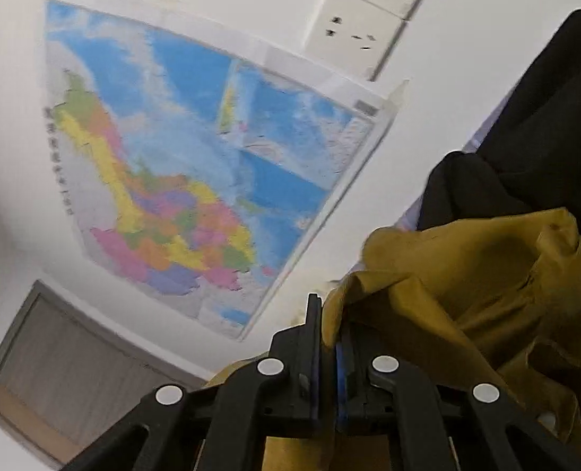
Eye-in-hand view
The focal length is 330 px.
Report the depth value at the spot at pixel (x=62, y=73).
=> about 42.5 cm
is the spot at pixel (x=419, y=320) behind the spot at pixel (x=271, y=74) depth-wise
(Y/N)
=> N
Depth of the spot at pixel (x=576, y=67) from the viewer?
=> about 17.1 cm
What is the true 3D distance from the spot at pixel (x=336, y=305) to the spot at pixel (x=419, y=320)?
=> about 3.6 cm
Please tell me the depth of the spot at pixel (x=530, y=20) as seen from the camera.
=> about 20.1 cm
